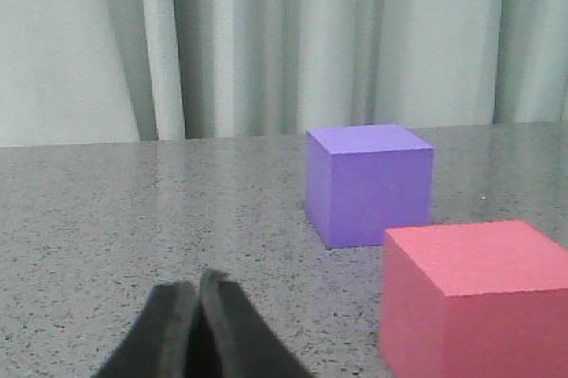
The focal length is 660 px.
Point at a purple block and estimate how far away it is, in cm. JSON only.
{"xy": [370, 173], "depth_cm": 38.7}
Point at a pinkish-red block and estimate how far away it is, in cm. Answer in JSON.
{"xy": [496, 316], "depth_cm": 22.7}
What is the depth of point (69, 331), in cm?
32.4
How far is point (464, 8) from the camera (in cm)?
63.1
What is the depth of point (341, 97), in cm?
66.0
